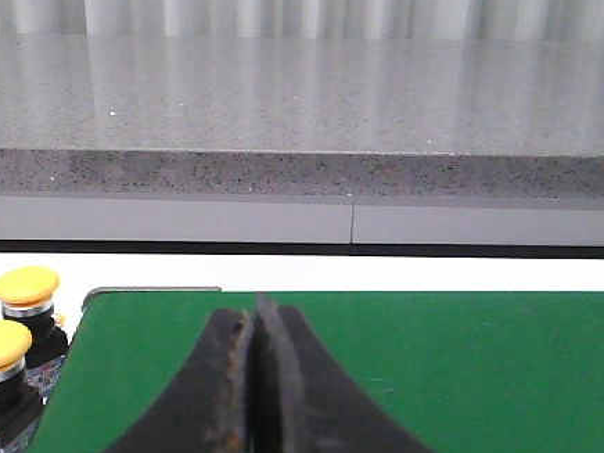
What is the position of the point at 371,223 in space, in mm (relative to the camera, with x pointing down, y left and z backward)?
(-3, -61, -606)

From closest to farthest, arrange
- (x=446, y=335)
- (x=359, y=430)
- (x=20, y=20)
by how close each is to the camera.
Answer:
(x=359, y=430), (x=446, y=335), (x=20, y=20)

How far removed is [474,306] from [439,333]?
0.04 metres

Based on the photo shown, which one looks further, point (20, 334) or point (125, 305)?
point (125, 305)

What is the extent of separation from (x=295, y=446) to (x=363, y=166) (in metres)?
0.50

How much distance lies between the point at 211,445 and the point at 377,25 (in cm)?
101.3

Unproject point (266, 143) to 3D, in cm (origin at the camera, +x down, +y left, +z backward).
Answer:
(-7.1, 3.0, -57.9)

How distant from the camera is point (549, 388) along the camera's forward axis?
0.33m

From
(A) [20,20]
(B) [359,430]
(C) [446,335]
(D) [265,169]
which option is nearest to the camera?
(B) [359,430]

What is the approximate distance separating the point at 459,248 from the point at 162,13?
617 millimetres

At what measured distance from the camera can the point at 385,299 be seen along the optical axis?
399 millimetres

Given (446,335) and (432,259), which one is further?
(432,259)

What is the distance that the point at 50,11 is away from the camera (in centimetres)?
98.6

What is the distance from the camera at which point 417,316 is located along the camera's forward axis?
1.260 ft

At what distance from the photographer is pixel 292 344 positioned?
0.10 m

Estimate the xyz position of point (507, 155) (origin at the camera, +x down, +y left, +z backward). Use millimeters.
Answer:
(-58, -168, -572)

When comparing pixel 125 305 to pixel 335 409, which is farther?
pixel 125 305

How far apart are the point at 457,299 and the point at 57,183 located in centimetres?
35.0

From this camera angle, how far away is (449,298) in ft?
1.32

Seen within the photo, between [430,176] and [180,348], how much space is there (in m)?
0.30

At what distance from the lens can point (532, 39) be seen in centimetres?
106.2

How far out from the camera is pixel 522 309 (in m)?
0.40

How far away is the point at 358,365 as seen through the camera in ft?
1.12
